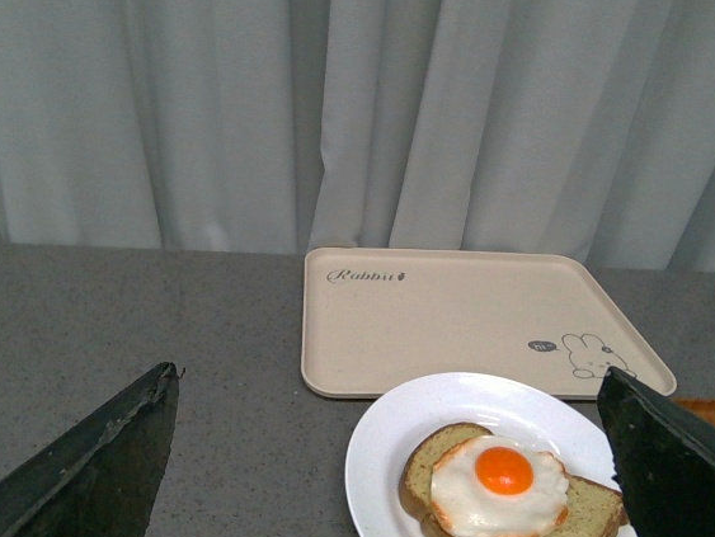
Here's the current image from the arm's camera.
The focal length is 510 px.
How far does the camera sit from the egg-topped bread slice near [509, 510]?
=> 33.2 cm.
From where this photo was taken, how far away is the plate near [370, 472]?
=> 37.0 cm.
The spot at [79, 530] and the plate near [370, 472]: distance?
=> 33.0 cm.
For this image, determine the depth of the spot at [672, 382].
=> 52.5 cm.
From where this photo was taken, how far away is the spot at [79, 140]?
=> 59.9 cm.
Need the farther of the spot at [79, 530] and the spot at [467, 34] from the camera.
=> The spot at [467, 34].
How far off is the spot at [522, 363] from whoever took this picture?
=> 53.8 cm.
